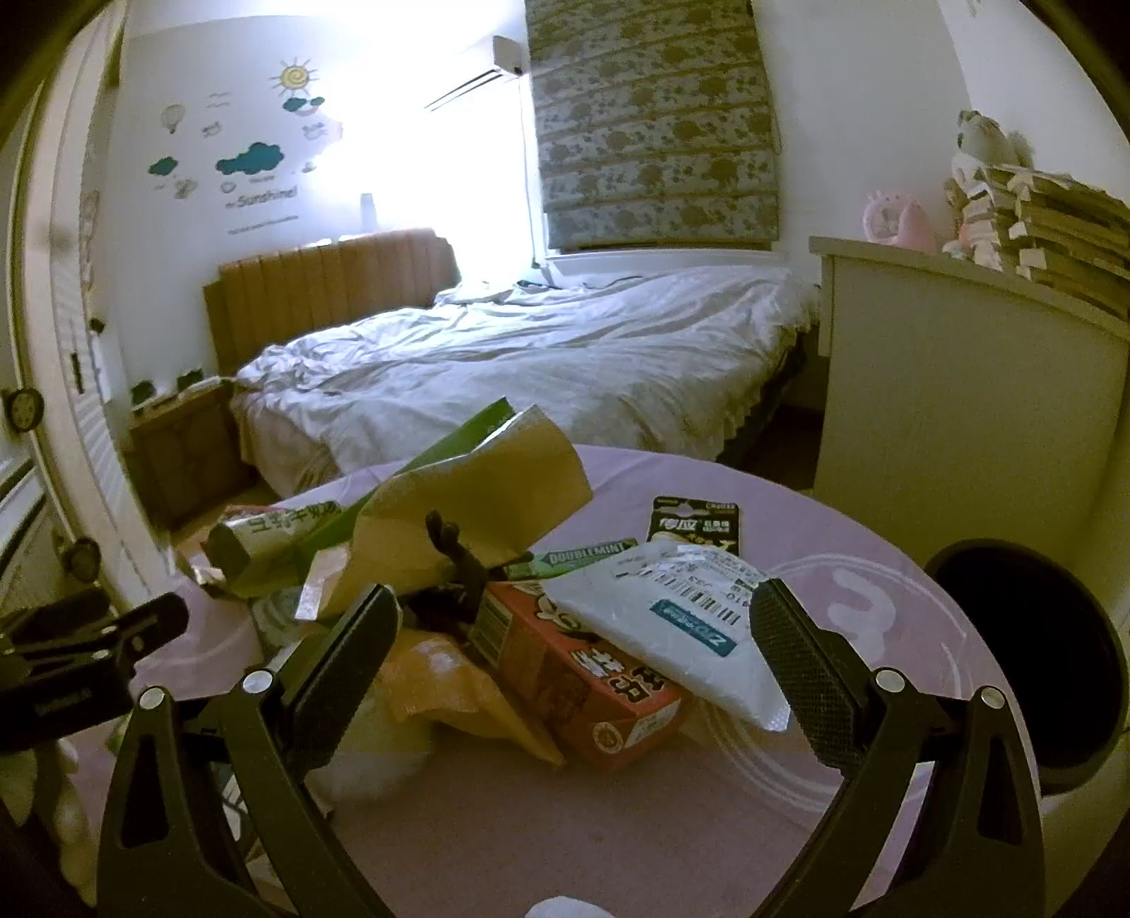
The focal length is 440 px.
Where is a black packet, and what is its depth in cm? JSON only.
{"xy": [696, 527], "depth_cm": 27.5}
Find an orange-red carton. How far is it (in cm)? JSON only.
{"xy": [587, 678], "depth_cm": 13.3}
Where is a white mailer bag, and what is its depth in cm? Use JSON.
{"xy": [686, 622], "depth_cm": 15.4}
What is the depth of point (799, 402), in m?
1.681
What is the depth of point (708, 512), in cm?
28.6
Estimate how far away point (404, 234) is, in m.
2.303
